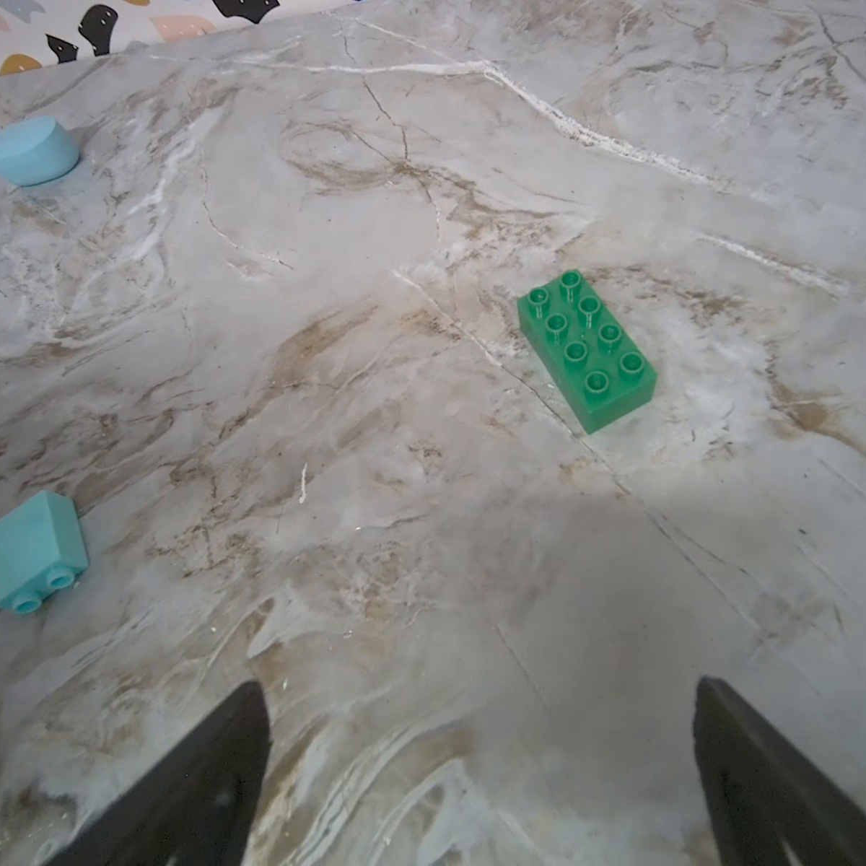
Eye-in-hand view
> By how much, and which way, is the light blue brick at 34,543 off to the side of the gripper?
Left by 0.200 m
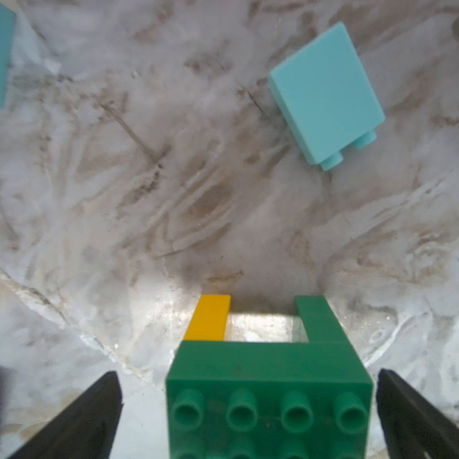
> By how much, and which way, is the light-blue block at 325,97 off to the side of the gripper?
Right by 0.028 m
